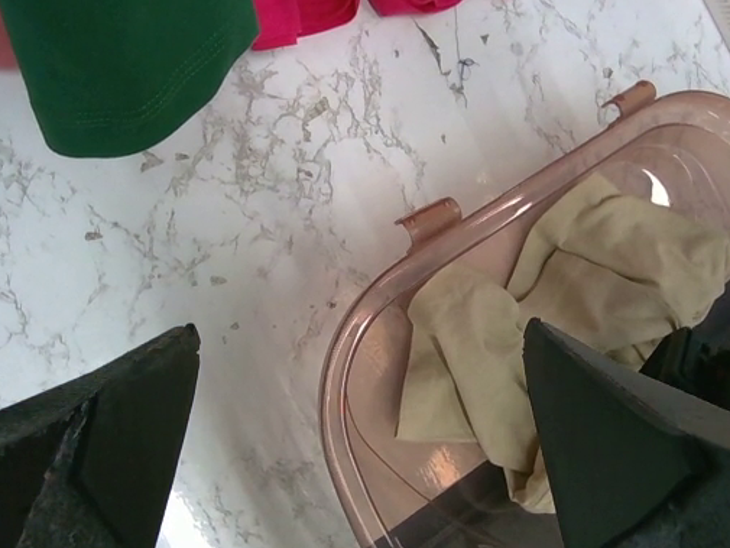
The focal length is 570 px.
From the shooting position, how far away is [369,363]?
1.365 feet

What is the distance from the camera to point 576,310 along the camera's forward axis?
424 mm

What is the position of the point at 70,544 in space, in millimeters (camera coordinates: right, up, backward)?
(-44, -41, -85)

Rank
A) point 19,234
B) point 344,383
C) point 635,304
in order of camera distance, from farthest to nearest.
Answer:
1. point 635,304
2. point 19,234
3. point 344,383

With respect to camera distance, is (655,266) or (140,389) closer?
(140,389)

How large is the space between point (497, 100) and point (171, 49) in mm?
342

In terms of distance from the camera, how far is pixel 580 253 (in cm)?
45.2

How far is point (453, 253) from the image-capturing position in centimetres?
32.4

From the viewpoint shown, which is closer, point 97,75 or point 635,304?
point 97,75

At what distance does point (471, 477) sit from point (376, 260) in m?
0.180

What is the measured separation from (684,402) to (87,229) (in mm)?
368

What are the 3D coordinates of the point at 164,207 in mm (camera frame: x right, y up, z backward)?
(-137, 45, -386)

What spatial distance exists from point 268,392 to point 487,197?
232mm

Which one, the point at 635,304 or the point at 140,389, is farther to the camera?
the point at 635,304

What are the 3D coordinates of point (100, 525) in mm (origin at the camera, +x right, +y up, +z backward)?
(-44, -42, -95)

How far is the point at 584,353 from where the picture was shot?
4.57 inches

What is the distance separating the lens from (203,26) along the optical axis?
0.201 meters

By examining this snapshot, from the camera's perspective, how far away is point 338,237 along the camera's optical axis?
0.422 meters

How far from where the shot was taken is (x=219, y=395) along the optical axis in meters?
0.384

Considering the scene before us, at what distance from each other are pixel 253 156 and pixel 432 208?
158 mm

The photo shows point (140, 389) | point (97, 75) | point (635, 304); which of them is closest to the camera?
point (140, 389)

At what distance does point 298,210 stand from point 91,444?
0.332 metres

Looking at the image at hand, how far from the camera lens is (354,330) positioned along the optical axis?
313mm
